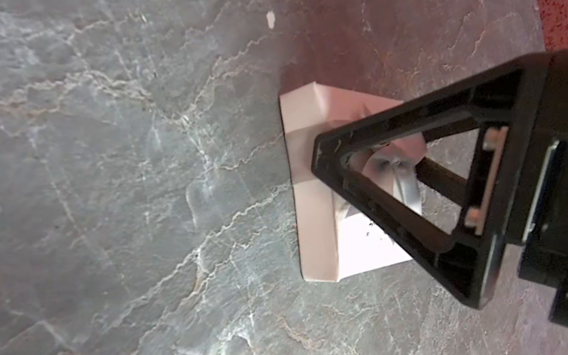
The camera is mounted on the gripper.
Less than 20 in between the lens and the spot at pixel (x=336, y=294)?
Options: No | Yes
Yes
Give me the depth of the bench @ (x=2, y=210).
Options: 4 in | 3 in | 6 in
4 in
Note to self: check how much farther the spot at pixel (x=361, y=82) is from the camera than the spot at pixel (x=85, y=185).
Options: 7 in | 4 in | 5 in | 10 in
5 in
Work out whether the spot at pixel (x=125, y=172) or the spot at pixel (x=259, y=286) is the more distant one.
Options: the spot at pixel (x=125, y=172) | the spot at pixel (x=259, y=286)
the spot at pixel (x=259, y=286)
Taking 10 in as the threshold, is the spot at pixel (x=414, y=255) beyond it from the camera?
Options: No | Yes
No
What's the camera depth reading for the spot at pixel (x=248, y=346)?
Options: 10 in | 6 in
6 in
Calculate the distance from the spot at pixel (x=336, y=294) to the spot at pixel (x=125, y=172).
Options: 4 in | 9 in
4 in
